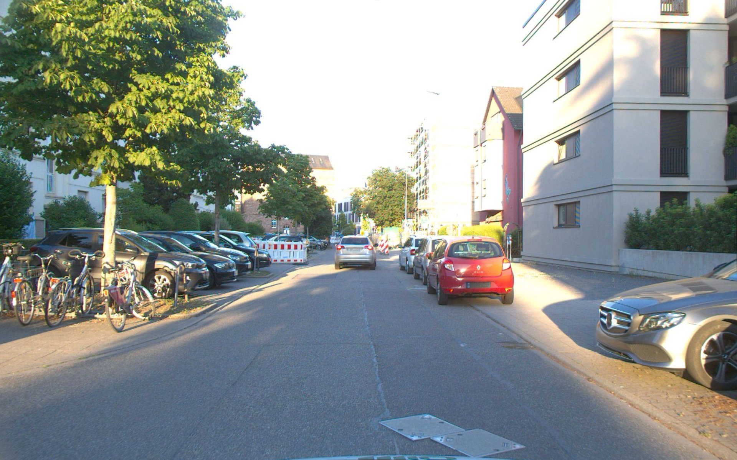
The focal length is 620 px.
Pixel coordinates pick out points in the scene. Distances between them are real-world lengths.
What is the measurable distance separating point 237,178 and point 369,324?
41.4 ft

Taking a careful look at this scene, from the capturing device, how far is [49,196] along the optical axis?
35241 millimetres

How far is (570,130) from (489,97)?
2876 centimetres

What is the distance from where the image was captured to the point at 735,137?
2271cm

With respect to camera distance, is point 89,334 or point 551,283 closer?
point 89,334

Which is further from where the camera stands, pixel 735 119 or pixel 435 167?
pixel 435 167

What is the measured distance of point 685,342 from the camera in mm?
6272

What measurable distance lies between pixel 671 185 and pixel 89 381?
21782 mm

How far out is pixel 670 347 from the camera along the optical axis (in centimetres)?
625

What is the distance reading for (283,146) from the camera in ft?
75.9

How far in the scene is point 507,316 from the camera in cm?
1195

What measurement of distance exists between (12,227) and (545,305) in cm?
1866

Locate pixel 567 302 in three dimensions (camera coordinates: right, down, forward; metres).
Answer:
(4.46, 1.68, 14.30)

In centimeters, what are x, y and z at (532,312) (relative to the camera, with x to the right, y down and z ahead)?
(316, 165, 1238)

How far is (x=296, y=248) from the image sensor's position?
31.6 m

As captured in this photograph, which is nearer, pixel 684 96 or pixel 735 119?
pixel 684 96

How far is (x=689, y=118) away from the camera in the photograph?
76.3ft

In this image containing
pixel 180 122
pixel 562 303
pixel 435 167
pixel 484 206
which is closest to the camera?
pixel 180 122

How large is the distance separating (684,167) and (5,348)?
22.6m

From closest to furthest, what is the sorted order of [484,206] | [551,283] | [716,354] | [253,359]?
[716,354]
[253,359]
[551,283]
[484,206]

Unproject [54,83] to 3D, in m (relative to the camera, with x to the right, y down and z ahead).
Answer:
(-5.36, -2.29, 10.39)

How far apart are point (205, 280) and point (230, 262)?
2.59m

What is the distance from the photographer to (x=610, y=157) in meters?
23.1
